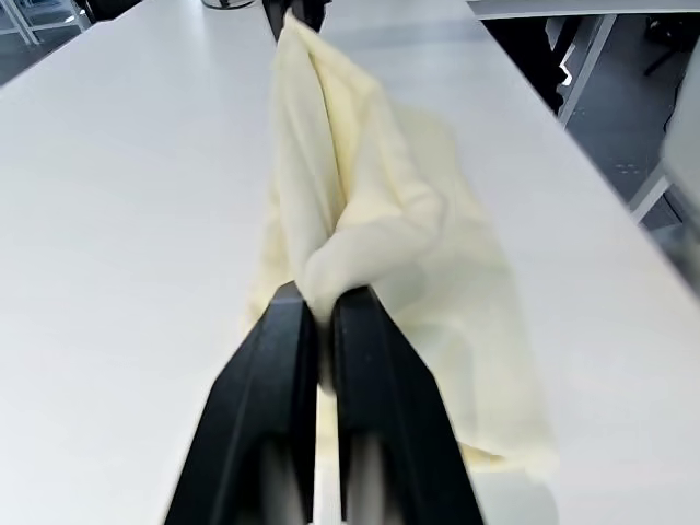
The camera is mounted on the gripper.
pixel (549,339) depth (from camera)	175 mm.
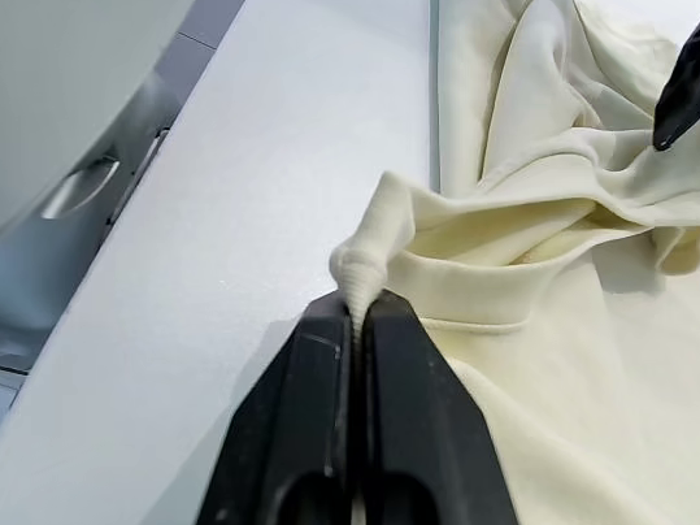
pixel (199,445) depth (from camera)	93 mm.
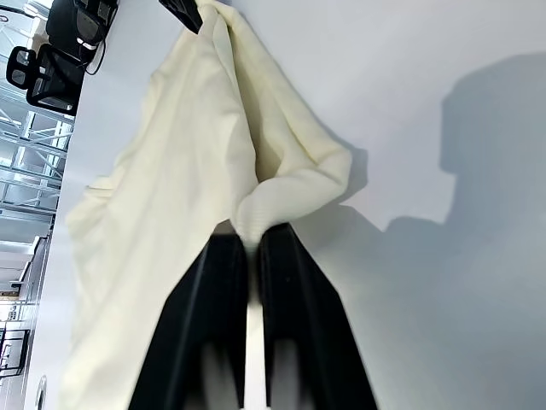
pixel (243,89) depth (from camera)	158 mm.
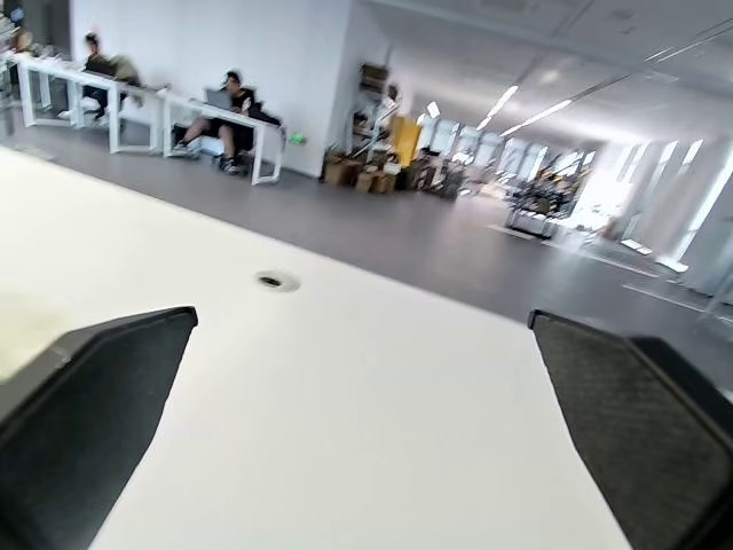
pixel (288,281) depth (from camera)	452 mm.
